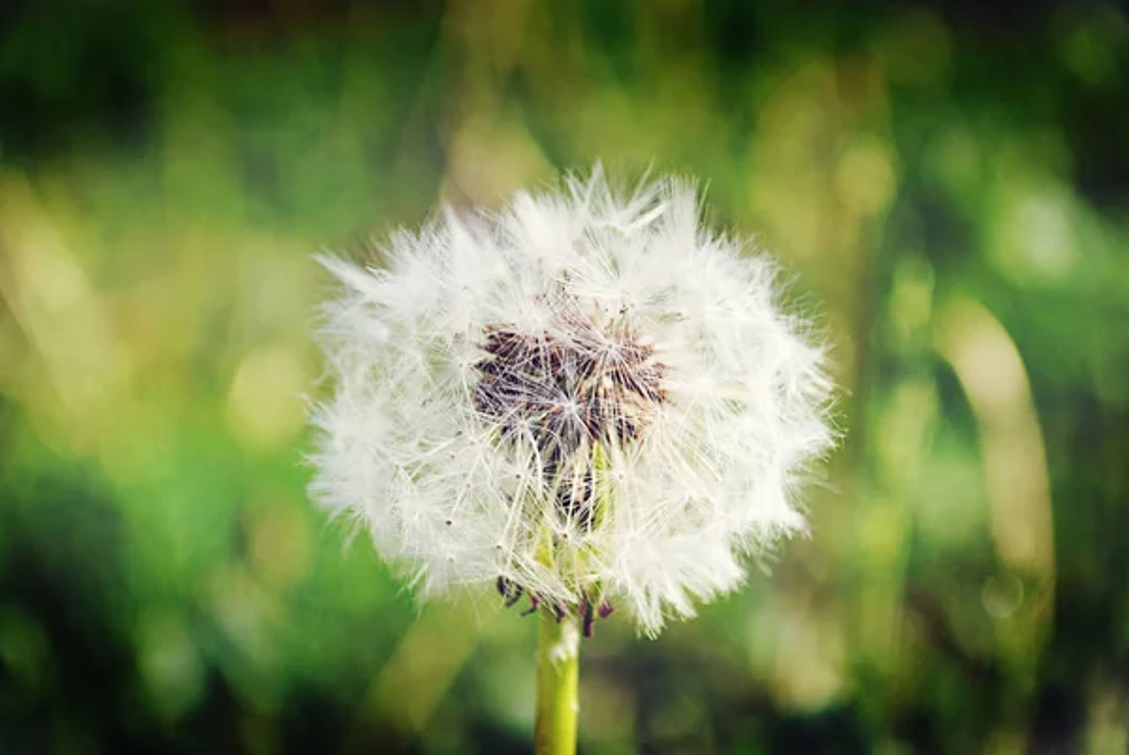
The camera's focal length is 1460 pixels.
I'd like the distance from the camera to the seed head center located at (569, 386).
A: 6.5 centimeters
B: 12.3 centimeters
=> B
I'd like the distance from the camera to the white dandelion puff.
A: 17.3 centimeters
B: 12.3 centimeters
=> B
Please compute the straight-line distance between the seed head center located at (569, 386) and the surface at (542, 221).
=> 2.2 centimeters
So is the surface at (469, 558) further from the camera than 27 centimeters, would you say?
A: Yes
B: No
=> B
